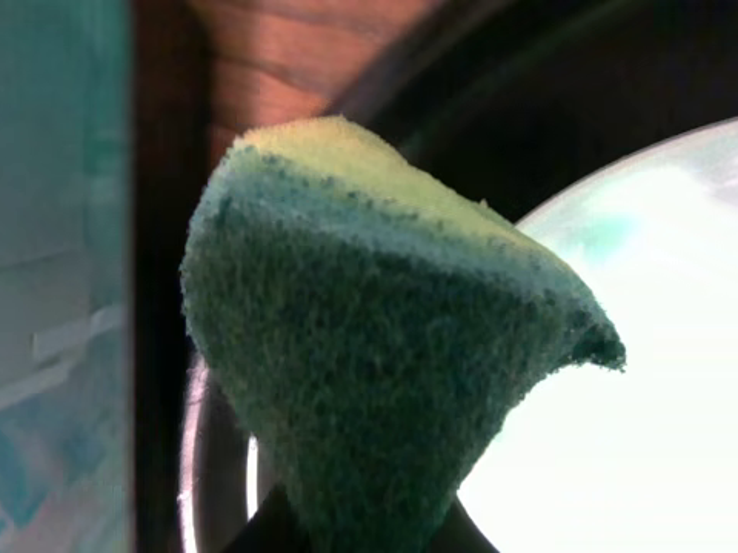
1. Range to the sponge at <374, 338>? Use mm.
~63 millimetres
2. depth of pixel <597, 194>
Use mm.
~118 millimetres
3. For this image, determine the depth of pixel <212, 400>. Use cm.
~13.9 centimetres
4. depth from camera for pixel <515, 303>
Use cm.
~6.4 centimetres
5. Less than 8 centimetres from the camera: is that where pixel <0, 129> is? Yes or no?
No
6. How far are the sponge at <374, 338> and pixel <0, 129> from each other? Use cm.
~15.7 centimetres
